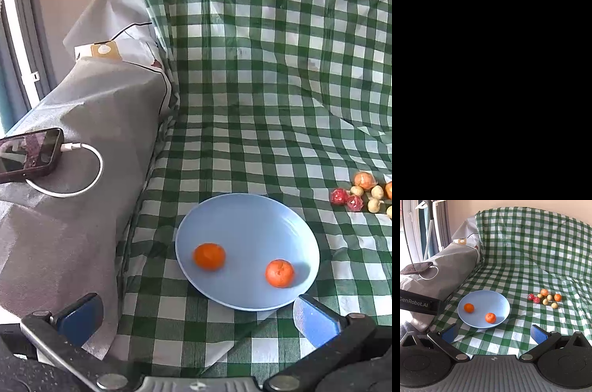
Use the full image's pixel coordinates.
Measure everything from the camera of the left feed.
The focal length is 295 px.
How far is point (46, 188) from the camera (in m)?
0.26
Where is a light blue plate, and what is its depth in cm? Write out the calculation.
Location: (248, 219)
Endpoints: (174, 245), (319, 259)
Apparent size = sqrt((319 - 174)^2 + (259 - 245)^2) = 146 px
Actual size: about 19.3 cm
Depth = focal length * actual size / apparent size = 295 * 19.3 / 146 = 39.0 cm
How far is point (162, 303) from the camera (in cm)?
34.2
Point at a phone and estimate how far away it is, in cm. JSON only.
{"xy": [4, 160], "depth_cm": 26.0}
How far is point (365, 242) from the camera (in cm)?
41.6
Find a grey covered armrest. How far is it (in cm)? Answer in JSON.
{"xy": [71, 207], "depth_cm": 27.2}
